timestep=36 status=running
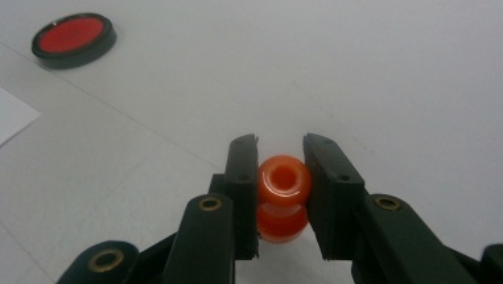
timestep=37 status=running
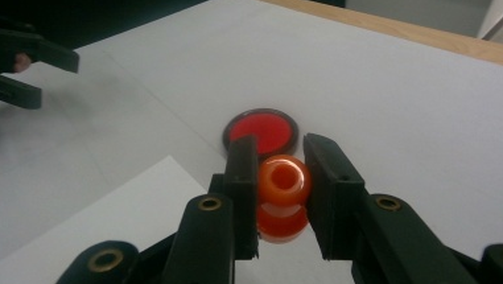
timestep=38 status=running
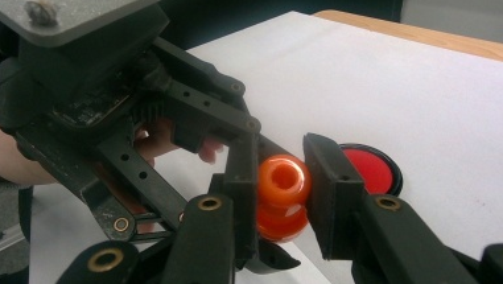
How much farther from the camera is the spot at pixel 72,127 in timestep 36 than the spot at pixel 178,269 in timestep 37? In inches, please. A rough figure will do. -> 6 in
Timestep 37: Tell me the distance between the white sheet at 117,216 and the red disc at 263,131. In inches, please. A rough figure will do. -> 5 in
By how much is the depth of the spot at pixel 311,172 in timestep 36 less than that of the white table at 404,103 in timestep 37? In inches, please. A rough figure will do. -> 7 in
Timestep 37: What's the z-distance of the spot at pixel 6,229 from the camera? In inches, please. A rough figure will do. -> 9 in
